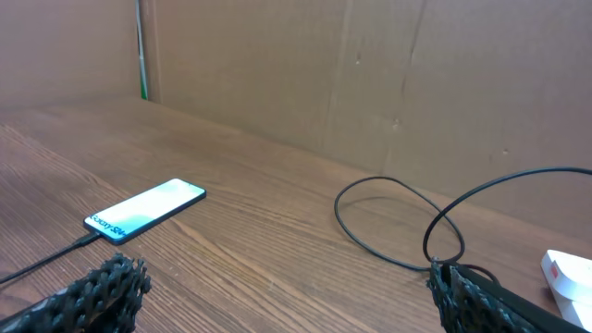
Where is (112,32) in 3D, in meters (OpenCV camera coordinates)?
(-0.574, -0.420, 0.944)

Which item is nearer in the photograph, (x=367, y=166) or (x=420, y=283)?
(x=420, y=283)

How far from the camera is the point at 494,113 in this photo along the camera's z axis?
1.668 ft

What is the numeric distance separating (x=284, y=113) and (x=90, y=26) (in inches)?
26.15

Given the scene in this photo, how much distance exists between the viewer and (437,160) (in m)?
0.578

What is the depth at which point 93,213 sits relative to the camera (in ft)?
1.368

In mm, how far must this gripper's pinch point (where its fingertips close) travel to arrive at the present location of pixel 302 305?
247

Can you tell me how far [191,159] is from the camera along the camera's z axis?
61.5 centimetres

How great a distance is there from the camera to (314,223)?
1.483ft

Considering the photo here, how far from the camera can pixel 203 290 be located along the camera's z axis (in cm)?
31.8

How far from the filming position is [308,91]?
2.249 feet

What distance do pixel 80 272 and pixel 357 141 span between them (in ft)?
1.724

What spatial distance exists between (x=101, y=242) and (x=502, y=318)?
418 millimetres

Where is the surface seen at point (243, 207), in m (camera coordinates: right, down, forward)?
(-0.078, 0.067, 0.471)

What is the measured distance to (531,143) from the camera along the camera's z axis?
19.44 inches

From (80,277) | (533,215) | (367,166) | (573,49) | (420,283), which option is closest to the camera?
(80,277)

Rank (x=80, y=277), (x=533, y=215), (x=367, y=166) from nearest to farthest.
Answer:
(x=80, y=277) → (x=533, y=215) → (x=367, y=166)

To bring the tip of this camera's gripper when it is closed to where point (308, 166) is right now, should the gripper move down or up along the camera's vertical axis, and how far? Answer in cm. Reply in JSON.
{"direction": "up", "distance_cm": 3.1}

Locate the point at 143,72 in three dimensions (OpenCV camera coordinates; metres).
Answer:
(-0.536, -0.332, 1.071)

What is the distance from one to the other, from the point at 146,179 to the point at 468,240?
53.3cm

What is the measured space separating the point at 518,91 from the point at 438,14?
7.17 inches

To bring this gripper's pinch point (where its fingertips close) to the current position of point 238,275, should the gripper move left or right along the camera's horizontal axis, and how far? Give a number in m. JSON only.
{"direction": "left", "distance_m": 0.063}

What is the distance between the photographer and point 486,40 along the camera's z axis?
1.590ft

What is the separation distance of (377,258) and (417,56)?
1.221ft

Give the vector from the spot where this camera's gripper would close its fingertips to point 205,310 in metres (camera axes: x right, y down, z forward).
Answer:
(-0.087, 0.110, 0.202)

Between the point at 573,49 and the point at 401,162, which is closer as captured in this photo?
the point at 573,49
